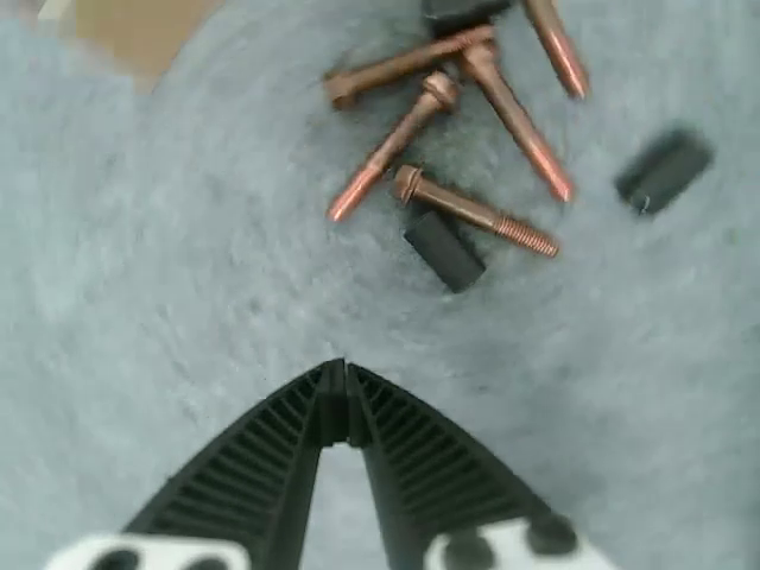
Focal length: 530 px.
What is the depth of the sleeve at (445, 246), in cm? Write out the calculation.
True size ≈ 1.8 cm
Edge pixels: (426, 264), (458, 235)
Size in pixels = sqrt((458 - 426)^2 + (264 - 235)^2) = 43 px
Distance = focal length * true size / size in pixels = 530 * 1.8 / 43 = 22.2 cm
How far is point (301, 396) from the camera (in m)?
0.117
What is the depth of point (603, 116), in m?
0.229
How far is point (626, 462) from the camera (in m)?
0.234
